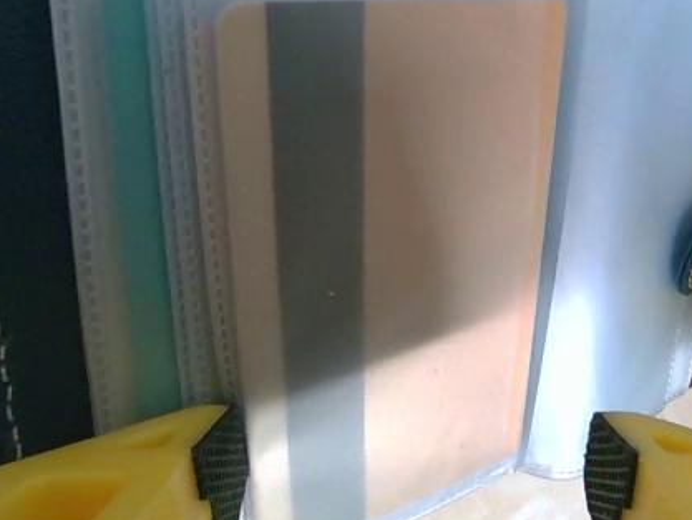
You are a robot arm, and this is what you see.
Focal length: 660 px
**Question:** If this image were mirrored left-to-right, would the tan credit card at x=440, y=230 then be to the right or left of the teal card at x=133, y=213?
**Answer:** left

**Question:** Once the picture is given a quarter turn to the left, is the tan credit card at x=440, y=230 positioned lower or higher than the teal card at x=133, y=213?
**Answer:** higher

